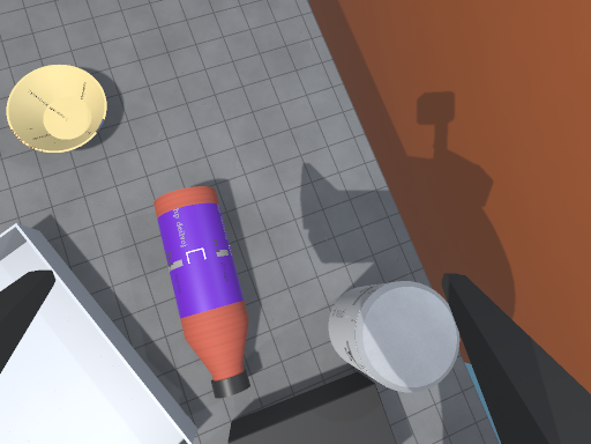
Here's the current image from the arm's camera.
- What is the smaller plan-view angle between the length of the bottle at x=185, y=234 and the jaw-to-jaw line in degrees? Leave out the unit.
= 74
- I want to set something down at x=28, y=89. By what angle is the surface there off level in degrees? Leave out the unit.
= 48
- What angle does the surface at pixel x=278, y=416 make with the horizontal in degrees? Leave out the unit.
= 89
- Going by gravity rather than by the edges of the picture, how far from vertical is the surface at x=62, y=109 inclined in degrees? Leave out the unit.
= 90
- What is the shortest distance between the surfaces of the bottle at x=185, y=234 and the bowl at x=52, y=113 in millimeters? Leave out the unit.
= 83
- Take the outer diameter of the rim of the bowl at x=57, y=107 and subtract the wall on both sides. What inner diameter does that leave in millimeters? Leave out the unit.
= 82
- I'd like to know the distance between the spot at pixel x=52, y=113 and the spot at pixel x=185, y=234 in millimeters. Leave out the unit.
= 188
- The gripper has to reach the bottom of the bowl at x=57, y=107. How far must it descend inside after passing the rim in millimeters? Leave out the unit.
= 21
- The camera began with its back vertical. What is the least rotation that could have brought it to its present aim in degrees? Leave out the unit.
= 78
